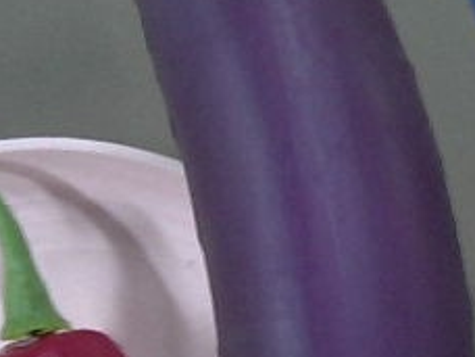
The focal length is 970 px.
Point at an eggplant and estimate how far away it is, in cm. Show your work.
Position in the image: (280, 61)
Endpoints: (216, 308), (463, 269)
Size in pixels = sqrt((463 - 216)^2 + (308 - 269)^2) = 250 px
True size ≈ 2.6 cm
Distance from the camera = focal length * true size / size in pixels = 970 * 2.6 / 250 = 10.1 cm
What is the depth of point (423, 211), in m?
0.10
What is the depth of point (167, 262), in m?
0.26
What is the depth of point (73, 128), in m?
0.27
